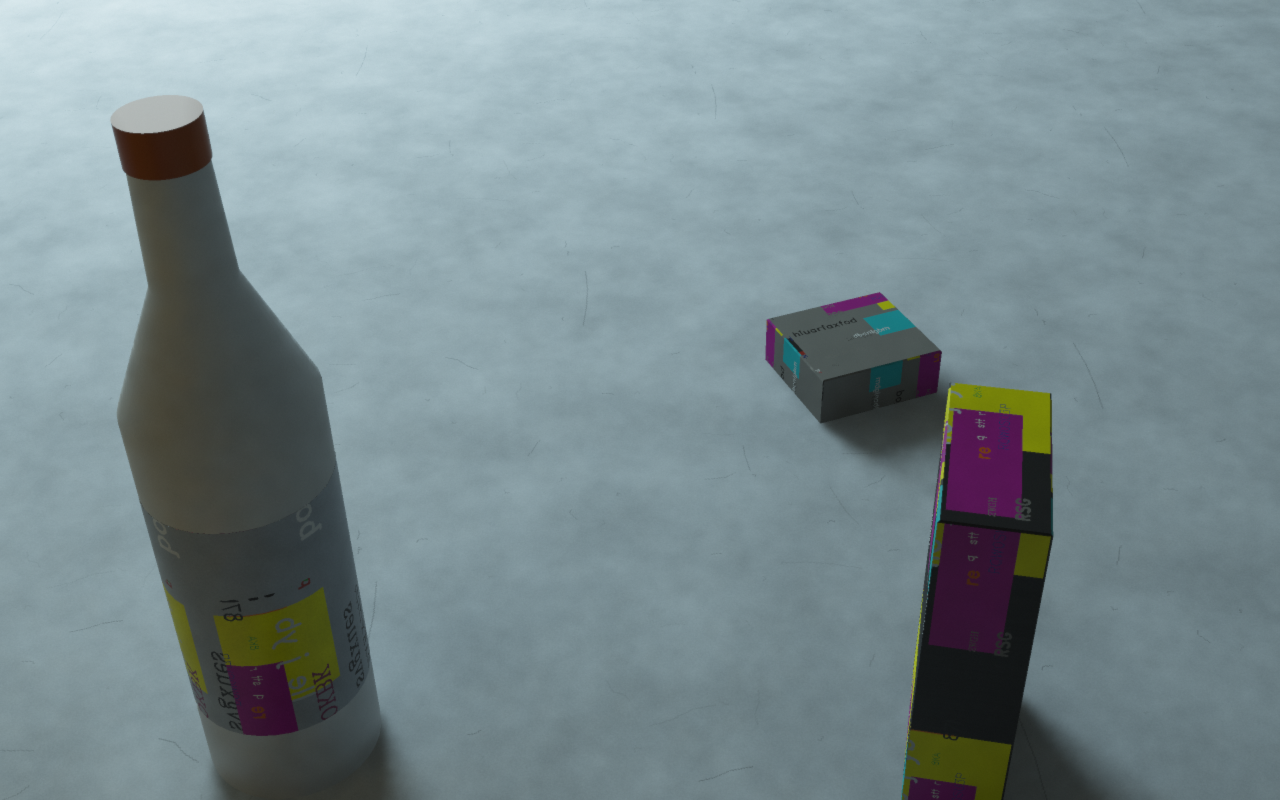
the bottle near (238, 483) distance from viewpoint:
54 centimetres
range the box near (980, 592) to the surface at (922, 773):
10 centimetres
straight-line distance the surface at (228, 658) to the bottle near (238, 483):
9 centimetres
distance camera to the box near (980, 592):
54 centimetres
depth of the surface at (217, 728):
62 centimetres
